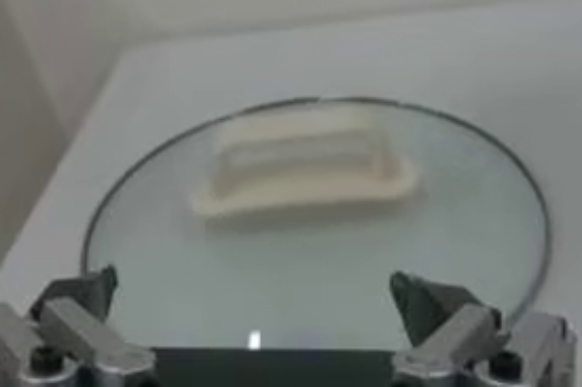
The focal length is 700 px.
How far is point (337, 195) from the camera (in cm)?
39.3
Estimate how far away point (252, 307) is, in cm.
36.1
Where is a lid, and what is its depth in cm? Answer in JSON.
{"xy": [265, 278], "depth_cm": 37.7}
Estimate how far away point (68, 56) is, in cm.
73.9
